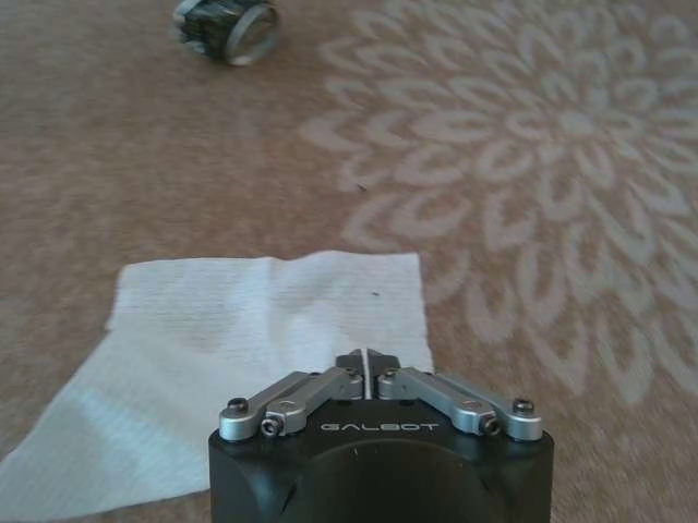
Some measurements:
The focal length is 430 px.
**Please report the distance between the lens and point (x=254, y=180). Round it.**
approximately 31cm

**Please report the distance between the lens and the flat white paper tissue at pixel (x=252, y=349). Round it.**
approximately 24cm

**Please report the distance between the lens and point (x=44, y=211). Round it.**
approximately 28cm

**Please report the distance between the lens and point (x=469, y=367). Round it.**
approximately 25cm

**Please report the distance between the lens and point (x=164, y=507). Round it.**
approximately 21cm

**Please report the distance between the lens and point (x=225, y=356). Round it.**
approximately 24cm

